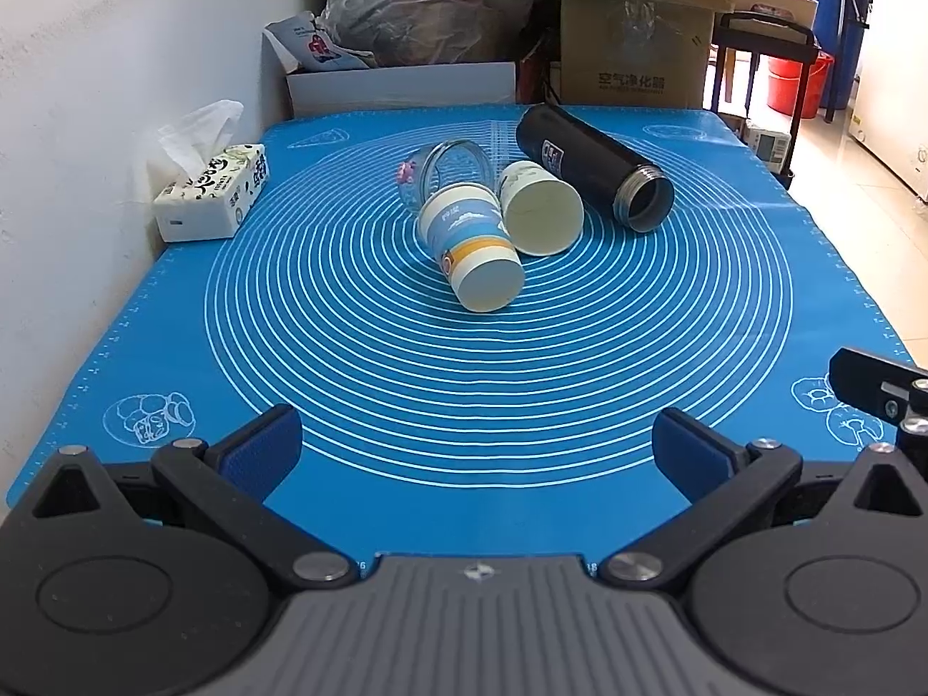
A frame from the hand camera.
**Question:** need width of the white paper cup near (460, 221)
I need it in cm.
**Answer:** 5.5

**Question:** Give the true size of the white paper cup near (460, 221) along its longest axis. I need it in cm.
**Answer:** 10.2

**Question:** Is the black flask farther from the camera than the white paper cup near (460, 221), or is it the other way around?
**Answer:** black flask

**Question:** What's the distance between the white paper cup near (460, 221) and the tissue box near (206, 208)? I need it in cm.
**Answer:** 26.9

